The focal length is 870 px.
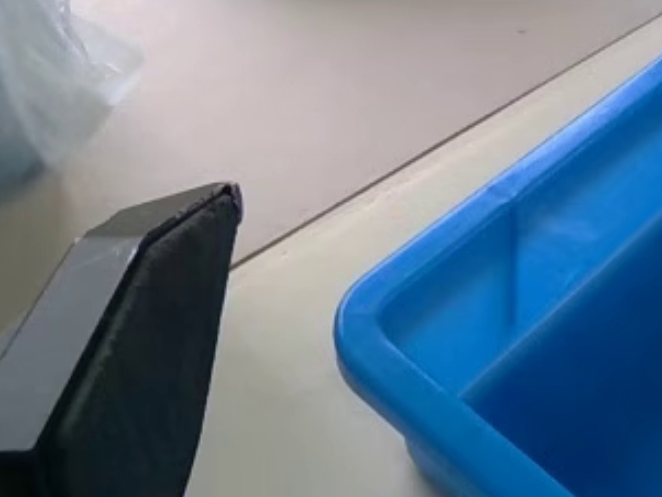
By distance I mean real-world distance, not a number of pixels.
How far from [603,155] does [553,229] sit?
2.5 centimetres

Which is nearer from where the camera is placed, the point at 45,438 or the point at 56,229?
the point at 45,438

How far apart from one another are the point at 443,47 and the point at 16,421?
32.3 centimetres

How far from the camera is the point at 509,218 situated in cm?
21.6

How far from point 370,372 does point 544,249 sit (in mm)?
77

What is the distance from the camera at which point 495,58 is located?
1.166ft

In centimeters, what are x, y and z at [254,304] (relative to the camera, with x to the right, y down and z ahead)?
(-2.3, 1.7, 27.9)

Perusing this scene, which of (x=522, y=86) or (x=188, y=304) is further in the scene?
(x=522, y=86)

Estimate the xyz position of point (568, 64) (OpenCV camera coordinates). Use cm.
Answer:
(9.8, -7.6, 34.7)

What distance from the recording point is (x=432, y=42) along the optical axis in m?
0.37

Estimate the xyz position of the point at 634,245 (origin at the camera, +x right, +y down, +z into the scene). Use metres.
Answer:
(0.098, -0.001, 0.273)

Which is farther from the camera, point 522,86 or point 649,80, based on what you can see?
point 522,86

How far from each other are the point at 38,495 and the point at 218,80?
0.31m

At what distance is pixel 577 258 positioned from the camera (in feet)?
0.84

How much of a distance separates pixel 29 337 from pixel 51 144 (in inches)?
10.09

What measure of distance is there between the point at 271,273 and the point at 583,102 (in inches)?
5.48

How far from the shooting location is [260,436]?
0.25 metres

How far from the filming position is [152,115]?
1.143 feet

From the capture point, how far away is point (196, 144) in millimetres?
334

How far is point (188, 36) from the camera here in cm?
38.5

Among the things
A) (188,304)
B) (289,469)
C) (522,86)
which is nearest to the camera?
(188,304)

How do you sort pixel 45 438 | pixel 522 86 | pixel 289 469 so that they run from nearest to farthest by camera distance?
pixel 45 438 < pixel 289 469 < pixel 522 86

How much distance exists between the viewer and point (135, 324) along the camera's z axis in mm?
76
